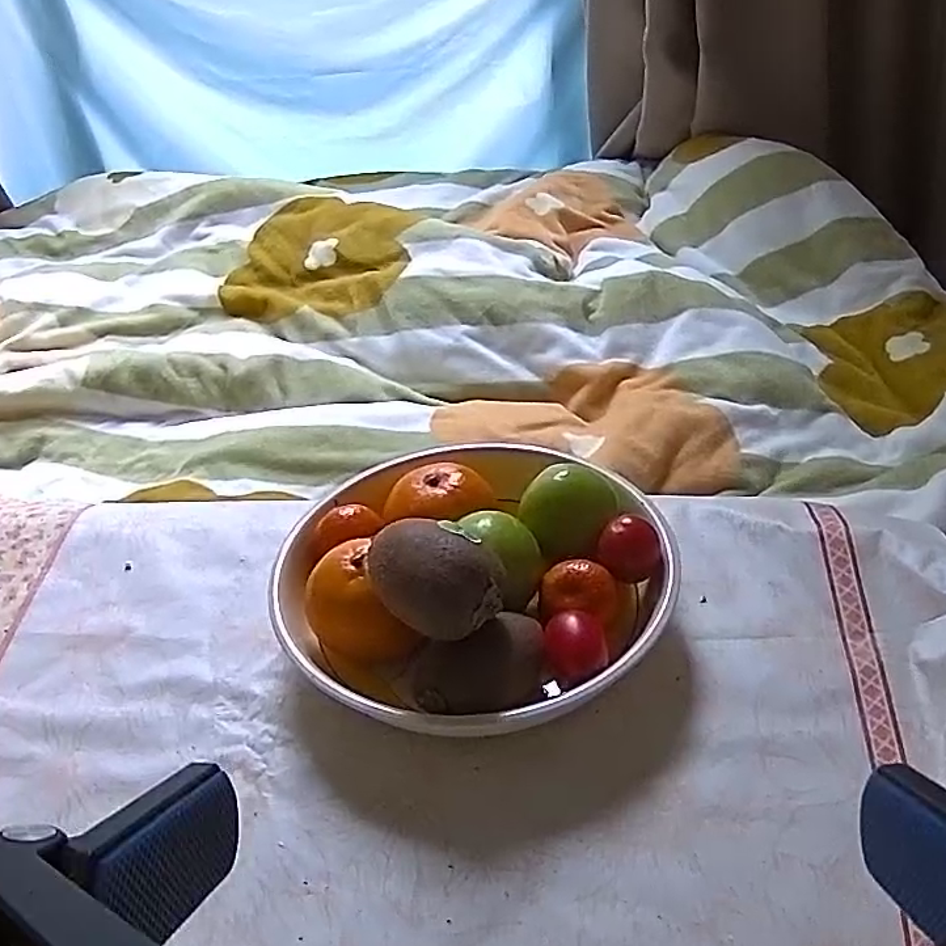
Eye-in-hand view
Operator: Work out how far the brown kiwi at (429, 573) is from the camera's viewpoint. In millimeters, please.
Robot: approximately 412 millimeters
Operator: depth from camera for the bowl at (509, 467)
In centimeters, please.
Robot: approximately 55.1 centimeters
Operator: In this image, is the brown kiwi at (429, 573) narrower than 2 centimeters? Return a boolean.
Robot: false
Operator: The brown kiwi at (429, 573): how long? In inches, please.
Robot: approximately 2.5 inches
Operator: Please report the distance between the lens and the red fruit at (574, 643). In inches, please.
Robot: approximately 17.0 inches
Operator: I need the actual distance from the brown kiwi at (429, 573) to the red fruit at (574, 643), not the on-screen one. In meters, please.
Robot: approximately 0.072 meters
